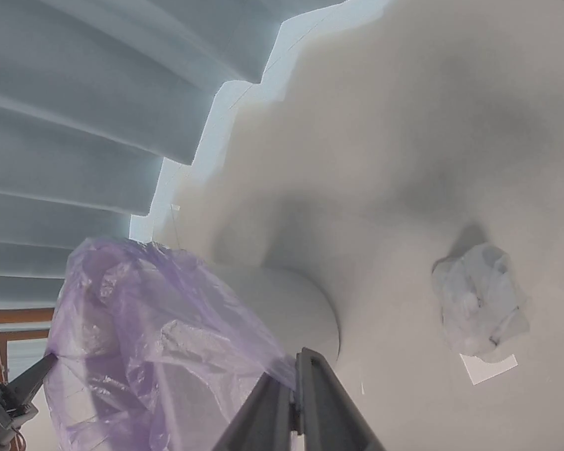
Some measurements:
The scene depth at pixel (335, 44) is 343 millimetres.
The scene depth at pixel (465, 295) is 184 millimetres.
Looking through the camera, pixel (200, 130) is about 483 millimetres away.
Along the camera's viewing axis, pixel (366, 250) is 294 millimetres out.
Pixel (373, 151) is at a depth of 298 millimetres.
The distance from the camera to pixel (150, 119) is 405 millimetres.
The photo places pixel (272, 101) at a depth of 412 millimetres.
